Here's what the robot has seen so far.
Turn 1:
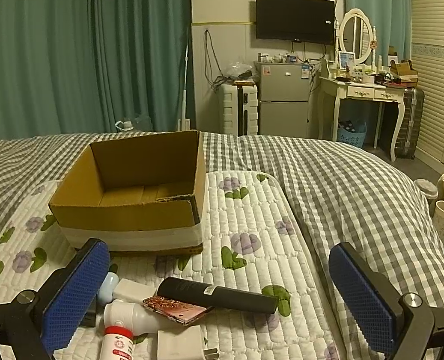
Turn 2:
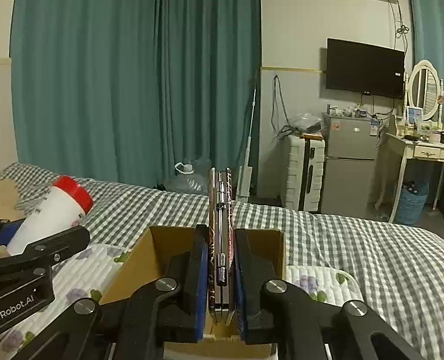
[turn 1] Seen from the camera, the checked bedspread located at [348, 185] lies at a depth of 424mm.
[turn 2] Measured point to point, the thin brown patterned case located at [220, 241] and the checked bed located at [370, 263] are 467mm apart.
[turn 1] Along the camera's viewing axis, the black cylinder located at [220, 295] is 293mm out.
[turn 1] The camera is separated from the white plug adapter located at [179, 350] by 241mm.
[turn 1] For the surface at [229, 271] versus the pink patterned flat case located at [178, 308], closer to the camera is the pink patterned flat case located at [178, 308].
